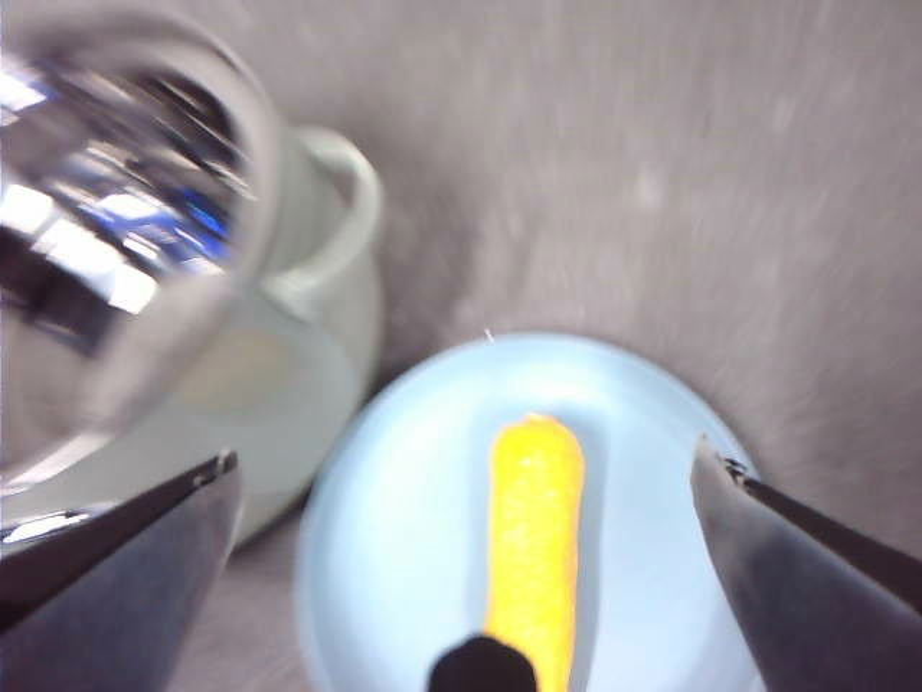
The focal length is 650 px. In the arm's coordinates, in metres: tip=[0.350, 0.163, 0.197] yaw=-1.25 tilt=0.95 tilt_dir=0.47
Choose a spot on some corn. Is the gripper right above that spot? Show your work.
Corn: pixel (536, 535)
Where the gripper would land: (540, 602)
Error right in the image ≈ 0.000 m
Error up in the image ≈ 0.024 m
Image right, in the arm's axes = (cos(yaw), sin(yaw)) = (cos(-1.25), sin(-1.25)) = (0.315, -0.949)
Image up, in the arm's axes = (-sin(yaw), cos(yaw)) = (0.949, 0.315)
Move = error right × image right + error up × image up = 0.000 × (0.315, -0.949) + 0.024 × (0.949, 0.315) = (0.023, 0.008) m
New position = tip + move = (0.350, 0.163) + (0.023, 0.008) = (0.373, 0.171) m
Length of the move = √(0.023² + 0.008²) = 0.024 m
Lined up (within 0.02 m)? 0.024 ≥ 0.02, so no
